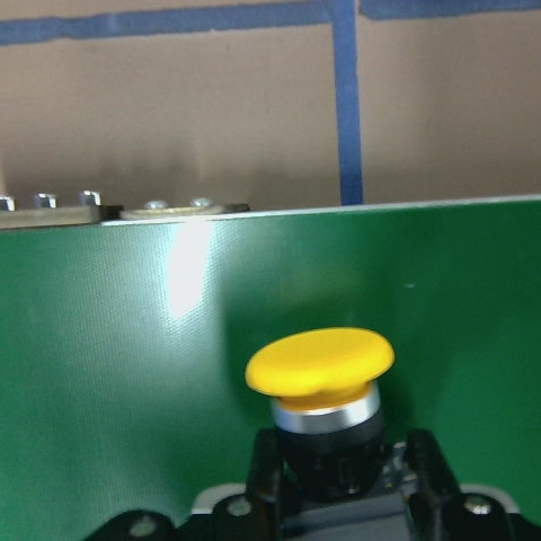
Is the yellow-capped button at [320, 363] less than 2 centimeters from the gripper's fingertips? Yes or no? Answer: No.
